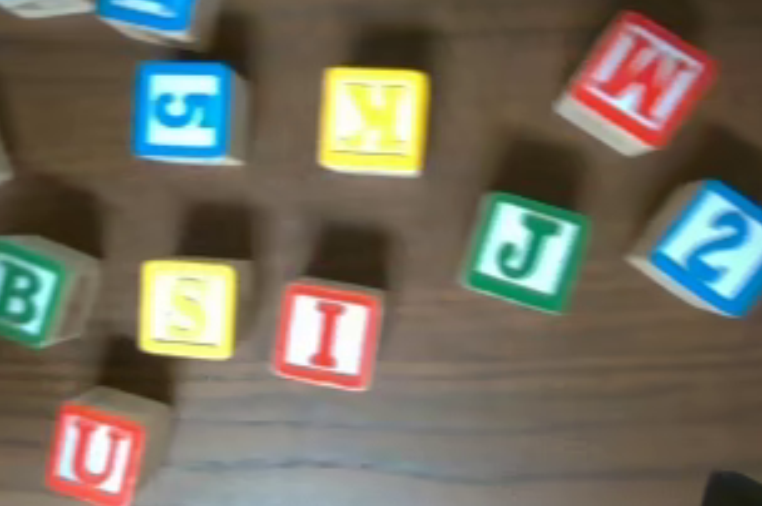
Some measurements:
(1) Nudge the yellow block @ (377, 98) a little leftward in the picture: are the blue block @ (189, 93) and the yellow block @ (377, 98) then closer together or further apart?
Solution: closer together
(2) With y pointing up, when moving the mouse from the red-framed cube @ (327, 331) to the blue block @ (189, 93), is the vertical offset positive or negative?
Solution: positive
(3) Does nudging the red-framed cube @ (327, 331) on its right side, as the camera sees it, move it farther or closer, relative to the blue block @ (189, 93)?
Solution: closer
